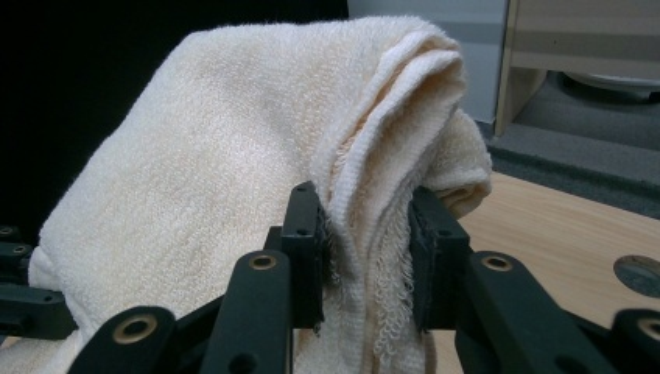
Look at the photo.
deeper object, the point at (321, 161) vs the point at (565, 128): The point at (565, 128)
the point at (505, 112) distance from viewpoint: 56in
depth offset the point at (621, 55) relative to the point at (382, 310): 38in
